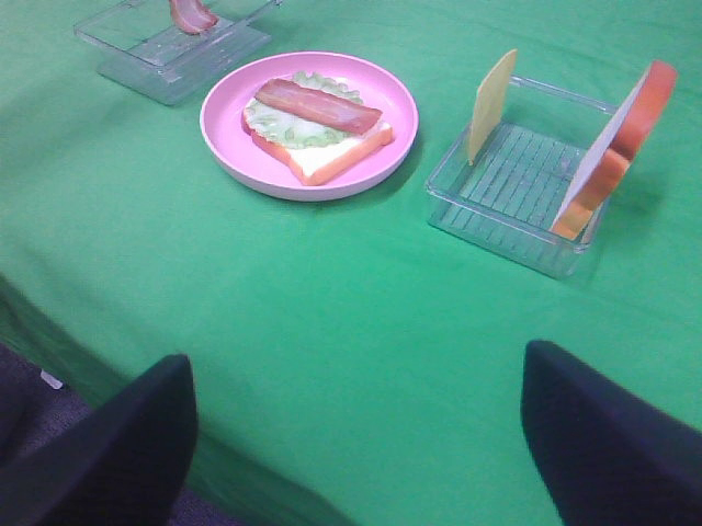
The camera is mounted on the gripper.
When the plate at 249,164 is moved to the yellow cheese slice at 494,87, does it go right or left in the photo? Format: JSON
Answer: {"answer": "right"}
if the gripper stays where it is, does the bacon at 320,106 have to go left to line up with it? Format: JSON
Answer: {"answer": false}
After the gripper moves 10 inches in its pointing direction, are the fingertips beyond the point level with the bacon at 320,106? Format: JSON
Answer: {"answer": false}
